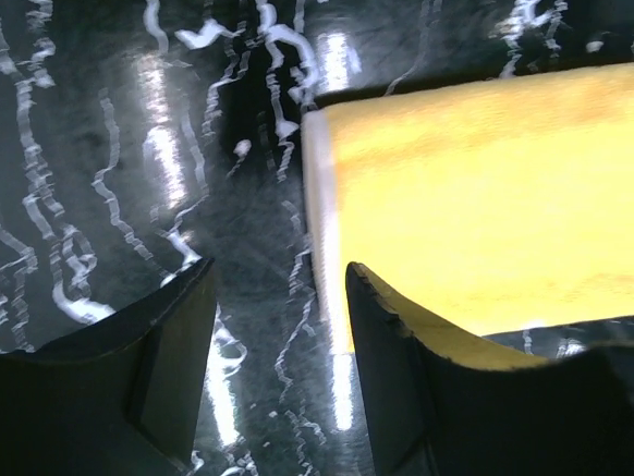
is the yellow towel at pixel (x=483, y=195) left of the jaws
Nope.
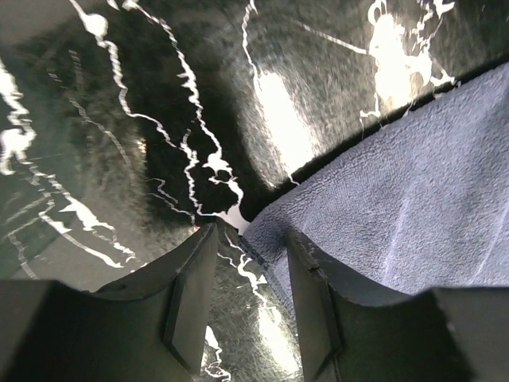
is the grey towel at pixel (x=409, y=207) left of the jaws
Nope.
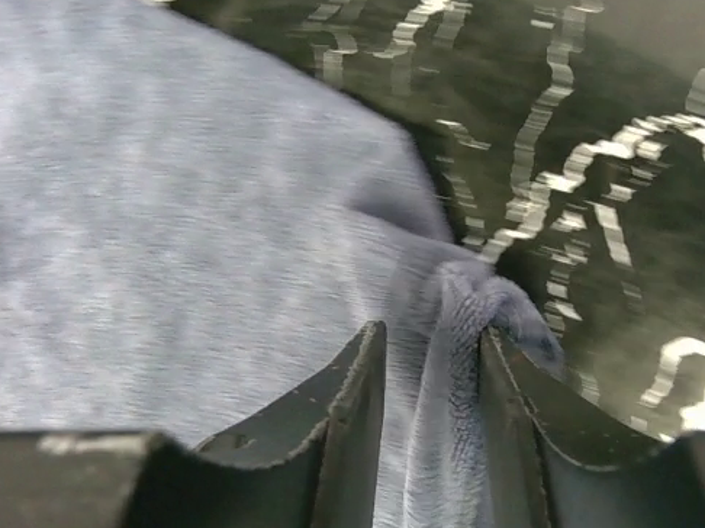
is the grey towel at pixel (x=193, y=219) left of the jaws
Yep.
